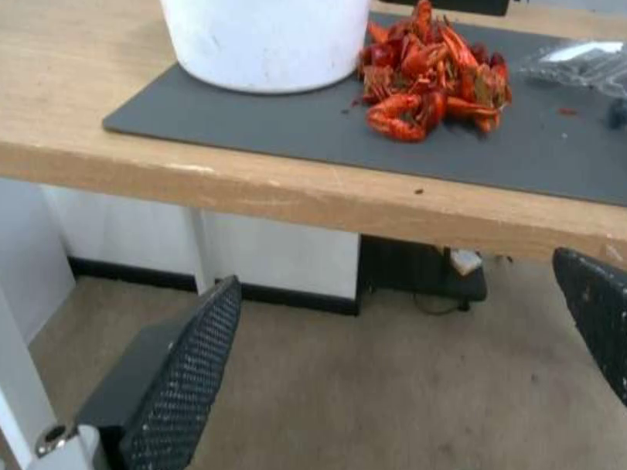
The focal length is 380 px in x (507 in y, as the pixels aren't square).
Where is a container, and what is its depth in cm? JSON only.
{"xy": [259, 26], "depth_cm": 29.4}
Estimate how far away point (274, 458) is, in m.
0.89
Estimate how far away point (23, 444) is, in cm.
54.9
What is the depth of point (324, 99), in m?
0.33
